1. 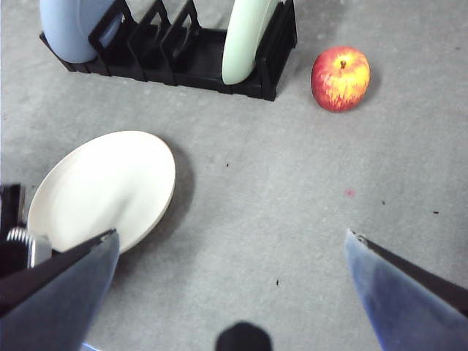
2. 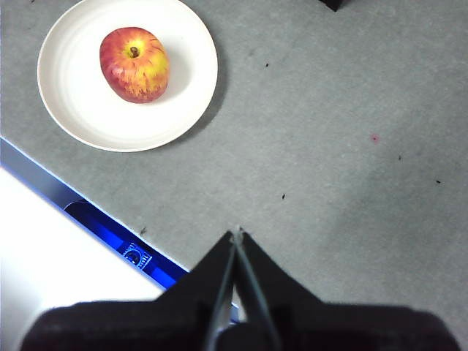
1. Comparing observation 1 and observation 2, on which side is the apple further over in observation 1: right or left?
right
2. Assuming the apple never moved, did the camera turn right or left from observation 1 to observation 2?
right
